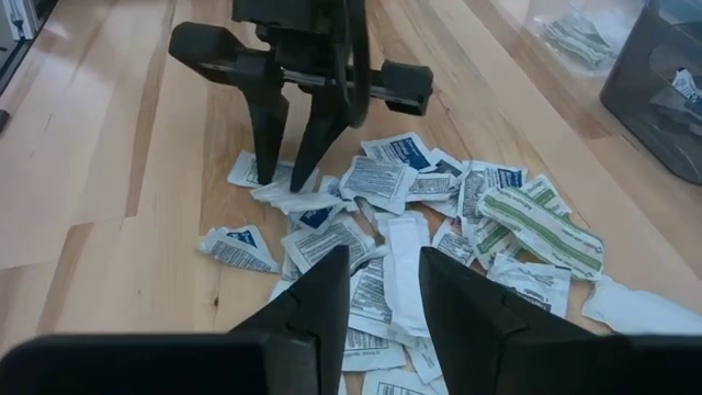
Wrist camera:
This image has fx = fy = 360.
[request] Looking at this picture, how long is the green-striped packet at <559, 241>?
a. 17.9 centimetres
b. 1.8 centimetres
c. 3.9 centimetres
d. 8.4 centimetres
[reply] d
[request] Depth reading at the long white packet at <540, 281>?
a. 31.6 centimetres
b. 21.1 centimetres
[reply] b
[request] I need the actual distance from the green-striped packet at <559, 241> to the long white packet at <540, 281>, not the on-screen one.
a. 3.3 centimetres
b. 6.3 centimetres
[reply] a
